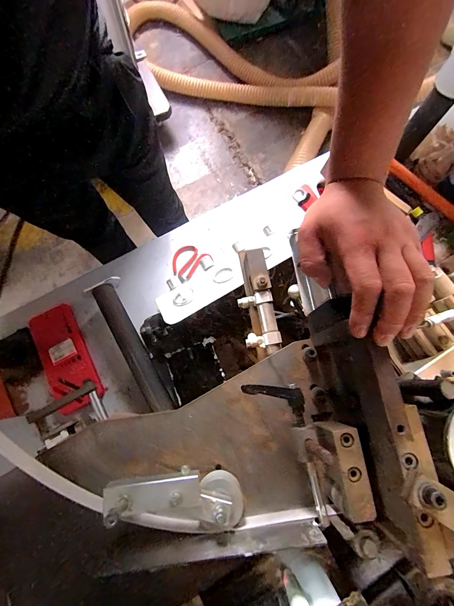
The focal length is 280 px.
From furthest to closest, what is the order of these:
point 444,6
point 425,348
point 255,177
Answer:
point 255,177 → point 425,348 → point 444,6

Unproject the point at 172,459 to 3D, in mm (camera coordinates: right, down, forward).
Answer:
(-61, 176, 317)

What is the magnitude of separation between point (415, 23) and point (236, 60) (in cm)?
190.4

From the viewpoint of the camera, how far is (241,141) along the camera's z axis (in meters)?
1.539

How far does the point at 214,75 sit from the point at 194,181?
31.69 inches

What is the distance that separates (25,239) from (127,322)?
1052 millimetres

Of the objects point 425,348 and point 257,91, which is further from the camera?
point 257,91

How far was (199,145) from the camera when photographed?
1.522 m

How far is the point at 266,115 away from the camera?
155.8 cm

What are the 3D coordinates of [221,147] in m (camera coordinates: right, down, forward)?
(-0.029, -0.846, 1.540)

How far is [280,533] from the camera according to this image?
0.874 ft

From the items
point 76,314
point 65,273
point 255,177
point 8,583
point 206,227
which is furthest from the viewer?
point 255,177

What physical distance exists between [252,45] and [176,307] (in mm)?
2034

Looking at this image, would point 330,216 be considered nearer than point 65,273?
Yes

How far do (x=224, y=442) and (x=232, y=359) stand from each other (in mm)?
342

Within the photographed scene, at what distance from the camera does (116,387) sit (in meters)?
0.636

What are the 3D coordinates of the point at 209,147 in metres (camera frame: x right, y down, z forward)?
(-0.095, -0.842, 1.533)

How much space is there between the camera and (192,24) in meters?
1.706

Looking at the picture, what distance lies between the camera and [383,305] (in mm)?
246

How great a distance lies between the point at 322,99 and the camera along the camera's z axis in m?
1.490

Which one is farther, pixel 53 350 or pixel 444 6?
pixel 53 350

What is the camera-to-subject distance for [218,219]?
746 millimetres

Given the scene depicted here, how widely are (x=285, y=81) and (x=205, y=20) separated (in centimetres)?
70.7
